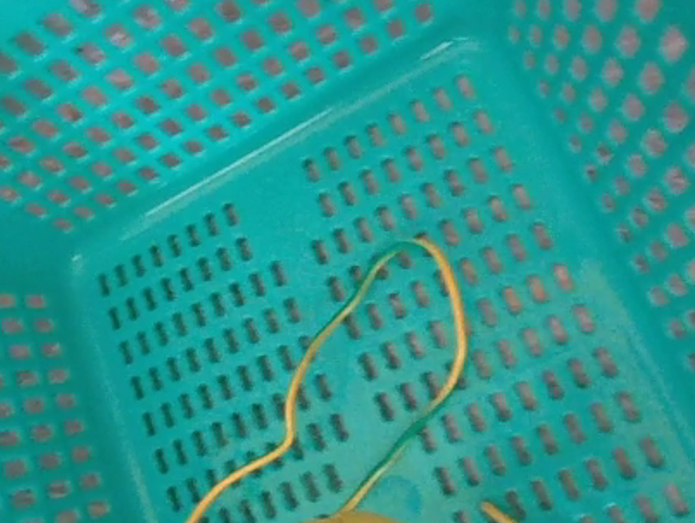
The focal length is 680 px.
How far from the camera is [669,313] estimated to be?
0.635 feet

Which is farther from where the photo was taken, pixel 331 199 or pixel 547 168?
pixel 331 199

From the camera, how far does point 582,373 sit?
0.215 meters

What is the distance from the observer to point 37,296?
0.264 metres

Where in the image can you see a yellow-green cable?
(292,408)

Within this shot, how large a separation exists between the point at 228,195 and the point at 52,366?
0.095 metres

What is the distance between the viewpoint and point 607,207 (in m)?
0.207

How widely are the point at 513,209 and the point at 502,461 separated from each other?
3.30 inches

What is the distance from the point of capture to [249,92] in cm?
23.8

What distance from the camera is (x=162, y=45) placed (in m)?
0.211

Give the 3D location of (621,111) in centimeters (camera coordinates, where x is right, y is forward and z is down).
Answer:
(7.0, 17.5, -3.8)

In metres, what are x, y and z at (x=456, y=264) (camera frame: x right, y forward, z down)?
(0.037, 0.232, 0.001)

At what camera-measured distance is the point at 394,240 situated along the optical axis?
24.0 centimetres

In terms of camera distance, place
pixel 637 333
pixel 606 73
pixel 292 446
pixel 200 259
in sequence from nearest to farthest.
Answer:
pixel 606 73, pixel 637 333, pixel 292 446, pixel 200 259

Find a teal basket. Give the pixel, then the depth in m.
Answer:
(214, 87), 0.231 m

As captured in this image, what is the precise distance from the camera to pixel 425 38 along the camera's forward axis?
0.240m

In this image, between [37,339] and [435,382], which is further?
[37,339]

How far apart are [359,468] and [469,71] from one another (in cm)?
14.4

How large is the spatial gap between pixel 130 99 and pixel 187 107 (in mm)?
20
